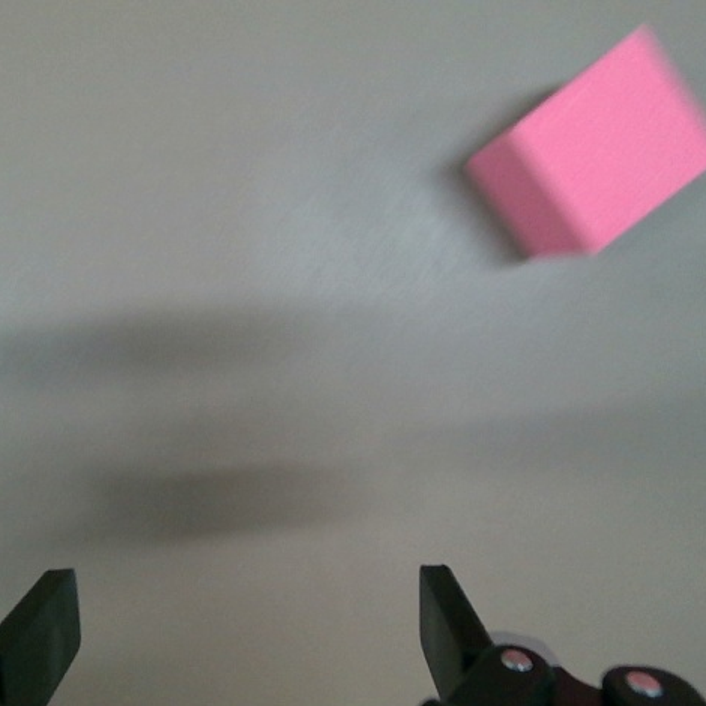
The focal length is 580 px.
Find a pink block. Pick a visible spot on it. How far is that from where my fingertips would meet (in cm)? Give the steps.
Where the fingertips would meet: at (250, 574), depth ≈ 16.4 cm
Pink block: at (624, 134), depth ≈ 22.4 cm
Forward = object depth - fingertip depth = 22.4 - 16.4 = 6.0 cm
Right of the fingertips ≈ 14.1 cm
Down from the fingertips ≈ -14.9 cm
Straight-line distance = sqrt(forward^2 + right^2 + down^2) = sqrt(6.0^2 + 14.1^2 + (-14.9)^2) = 21.4 cm
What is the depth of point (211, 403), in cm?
29.6
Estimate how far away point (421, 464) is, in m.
0.298
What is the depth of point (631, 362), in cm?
29.0
